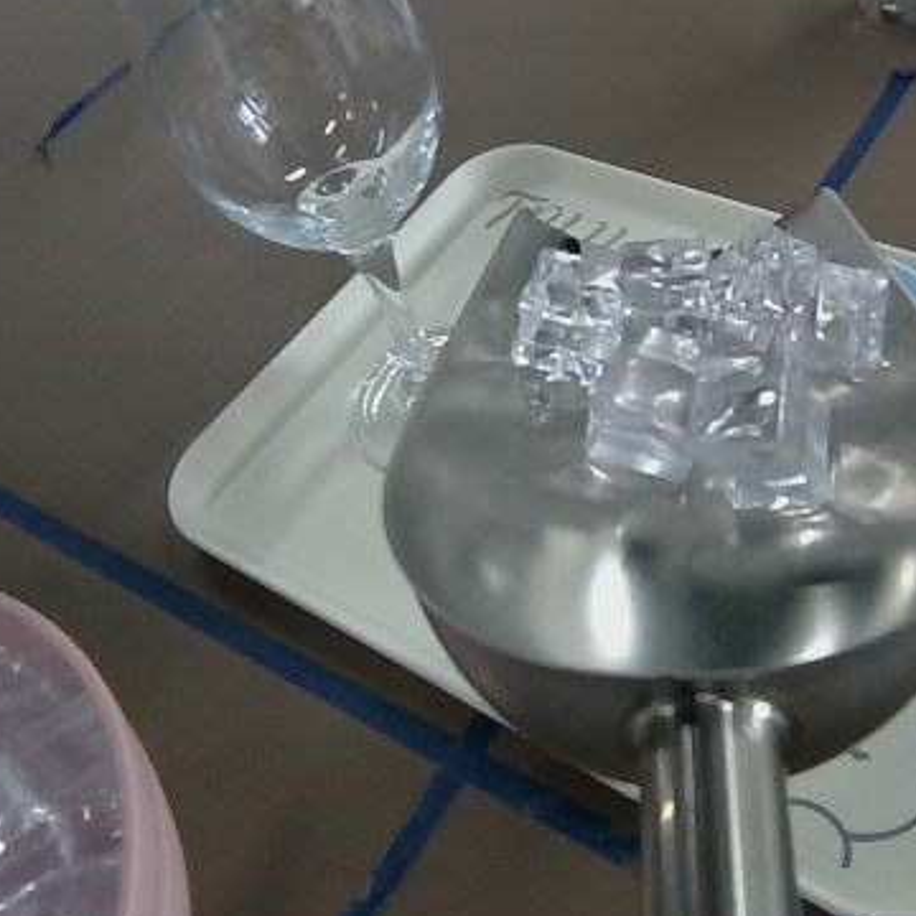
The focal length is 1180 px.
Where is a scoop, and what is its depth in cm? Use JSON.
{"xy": [693, 645], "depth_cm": 15.5}
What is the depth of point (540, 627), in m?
0.16
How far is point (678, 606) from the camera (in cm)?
16.0
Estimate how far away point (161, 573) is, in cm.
42.0
